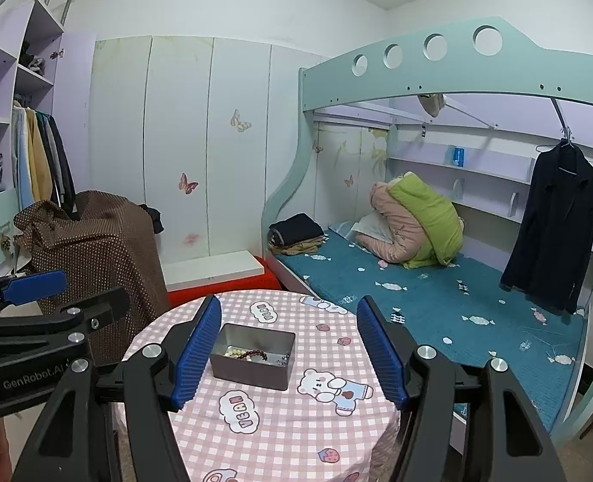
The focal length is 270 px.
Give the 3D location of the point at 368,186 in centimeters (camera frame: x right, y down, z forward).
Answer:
(61.2, -45.7, 217.1)

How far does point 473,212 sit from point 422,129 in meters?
0.771

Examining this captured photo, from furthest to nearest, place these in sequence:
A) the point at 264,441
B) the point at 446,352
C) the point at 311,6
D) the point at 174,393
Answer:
the point at 311,6 → the point at 446,352 → the point at 264,441 → the point at 174,393

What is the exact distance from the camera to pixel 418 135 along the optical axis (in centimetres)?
188.1

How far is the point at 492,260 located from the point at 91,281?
2.205 m

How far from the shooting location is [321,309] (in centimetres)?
66.7

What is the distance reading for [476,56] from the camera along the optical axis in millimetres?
571

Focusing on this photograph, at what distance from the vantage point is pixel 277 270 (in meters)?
1.701

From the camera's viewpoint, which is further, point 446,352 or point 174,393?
point 446,352

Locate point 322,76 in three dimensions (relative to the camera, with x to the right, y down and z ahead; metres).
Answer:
(0.166, -0.993, 1.382)

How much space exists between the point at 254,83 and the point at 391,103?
1.234 meters

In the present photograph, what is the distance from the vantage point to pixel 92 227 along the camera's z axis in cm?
79.5

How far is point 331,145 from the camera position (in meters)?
1.887

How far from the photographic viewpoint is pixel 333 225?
2105 mm

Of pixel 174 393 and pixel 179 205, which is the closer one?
pixel 174 393

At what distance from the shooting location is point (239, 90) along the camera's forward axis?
146.0 centimetres

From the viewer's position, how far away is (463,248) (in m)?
1.685

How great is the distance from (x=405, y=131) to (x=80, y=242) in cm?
232.4

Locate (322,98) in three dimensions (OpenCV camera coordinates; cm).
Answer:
(16.2, -86.1, 143.9)

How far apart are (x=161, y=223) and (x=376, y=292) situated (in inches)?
51.59

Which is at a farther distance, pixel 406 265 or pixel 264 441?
pixel 406 265

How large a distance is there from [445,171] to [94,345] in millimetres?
2318

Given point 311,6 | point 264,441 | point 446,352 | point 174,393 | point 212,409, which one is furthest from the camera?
point 311,6
